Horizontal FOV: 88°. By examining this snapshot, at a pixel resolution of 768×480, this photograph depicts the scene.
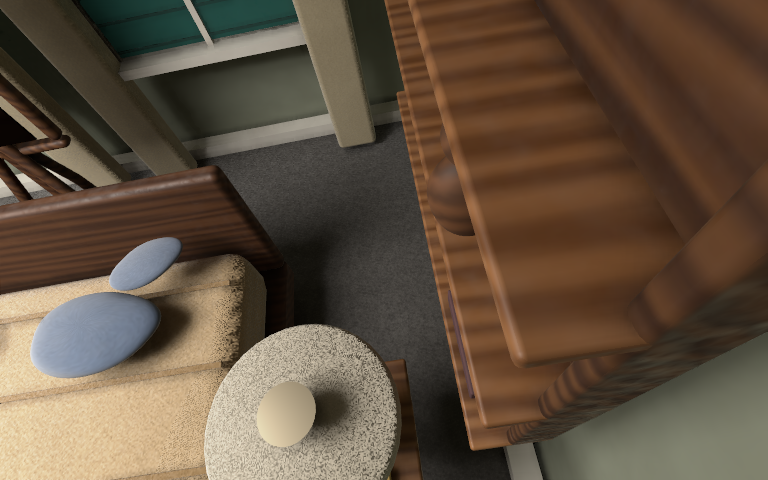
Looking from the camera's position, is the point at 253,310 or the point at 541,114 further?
the point at 253,310

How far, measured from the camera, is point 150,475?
122.2 centimetres

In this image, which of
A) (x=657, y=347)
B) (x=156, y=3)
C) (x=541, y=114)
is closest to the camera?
(x=657, y=347)

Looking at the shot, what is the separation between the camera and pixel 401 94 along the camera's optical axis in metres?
1.484

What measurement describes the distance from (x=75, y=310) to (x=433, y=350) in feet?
4.587

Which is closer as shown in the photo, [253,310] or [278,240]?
[253,310]

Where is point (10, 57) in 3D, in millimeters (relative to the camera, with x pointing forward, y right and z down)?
(1942, -1806, -882)

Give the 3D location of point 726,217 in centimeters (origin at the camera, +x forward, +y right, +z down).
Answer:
(17.4, 14.8, -1.0)

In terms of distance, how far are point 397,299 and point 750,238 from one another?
187.2cm

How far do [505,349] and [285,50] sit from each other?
224.7 cm

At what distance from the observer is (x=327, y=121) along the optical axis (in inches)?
104.19

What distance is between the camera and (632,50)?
1.022 ft

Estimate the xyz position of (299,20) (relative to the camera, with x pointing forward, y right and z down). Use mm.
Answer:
(1862, -392, -1017)

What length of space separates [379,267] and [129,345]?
115.8cm

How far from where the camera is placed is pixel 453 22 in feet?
1.558

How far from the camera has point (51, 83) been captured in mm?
2306

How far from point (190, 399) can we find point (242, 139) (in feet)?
5.956

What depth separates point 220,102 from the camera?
2541mm

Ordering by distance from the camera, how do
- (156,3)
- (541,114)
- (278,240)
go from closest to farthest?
(541,114) → (156,3) → (278,240)

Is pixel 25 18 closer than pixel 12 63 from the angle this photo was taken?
Yes

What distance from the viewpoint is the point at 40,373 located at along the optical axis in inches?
57.86

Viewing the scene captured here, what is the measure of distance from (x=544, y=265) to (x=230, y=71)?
2.528m

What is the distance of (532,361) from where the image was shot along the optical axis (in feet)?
0.877
